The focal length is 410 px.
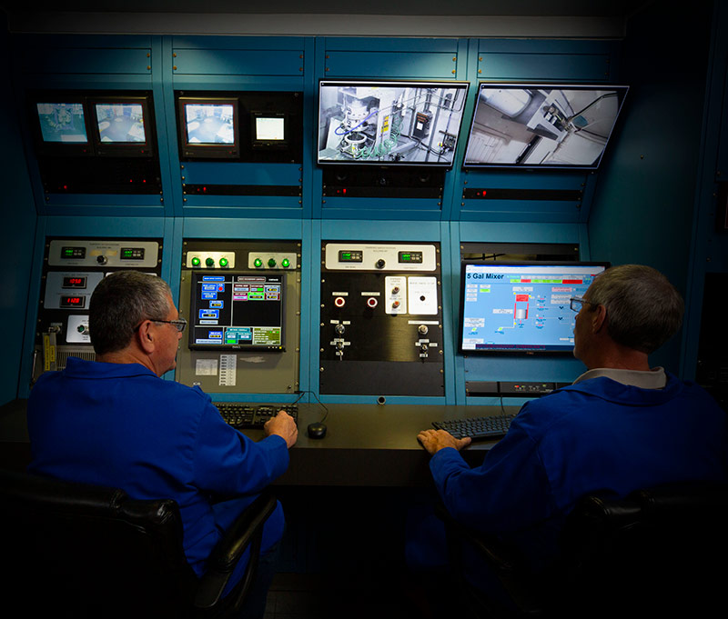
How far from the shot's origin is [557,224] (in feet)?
7.06

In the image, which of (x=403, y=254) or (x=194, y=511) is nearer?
(x=194, y=511)

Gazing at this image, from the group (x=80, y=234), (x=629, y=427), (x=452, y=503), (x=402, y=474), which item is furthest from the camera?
(x=80, y=234)

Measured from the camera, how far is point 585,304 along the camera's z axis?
1.13 m

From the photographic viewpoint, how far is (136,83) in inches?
76.2

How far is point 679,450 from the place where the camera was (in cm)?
89

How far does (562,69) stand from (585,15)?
267mm

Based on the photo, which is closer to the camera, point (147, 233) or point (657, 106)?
point (657, 106)

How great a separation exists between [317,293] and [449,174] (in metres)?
0.90

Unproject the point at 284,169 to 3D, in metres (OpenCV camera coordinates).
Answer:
(-0.40, -0.70, 2.04)

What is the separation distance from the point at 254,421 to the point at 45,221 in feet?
5.16

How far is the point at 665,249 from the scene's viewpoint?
163 cm

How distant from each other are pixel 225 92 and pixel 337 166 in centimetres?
63

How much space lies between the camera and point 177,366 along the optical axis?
1947mm

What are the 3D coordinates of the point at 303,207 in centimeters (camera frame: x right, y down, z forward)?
(-31, -52, 209)

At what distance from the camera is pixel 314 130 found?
1.98 meters

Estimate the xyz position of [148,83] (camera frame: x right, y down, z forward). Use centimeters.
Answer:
(-103, -108, 194)

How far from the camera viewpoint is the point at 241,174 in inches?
80.6

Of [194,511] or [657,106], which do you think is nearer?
[194,511]

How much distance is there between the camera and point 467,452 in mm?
1435

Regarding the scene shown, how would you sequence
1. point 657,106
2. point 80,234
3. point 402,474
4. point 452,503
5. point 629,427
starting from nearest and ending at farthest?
1. point 629,427
2. point 452,503
3. point 402,474
4. point 657,106
5. point 80,234

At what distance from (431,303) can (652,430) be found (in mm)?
1209

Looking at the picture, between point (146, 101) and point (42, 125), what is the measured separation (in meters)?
0.54
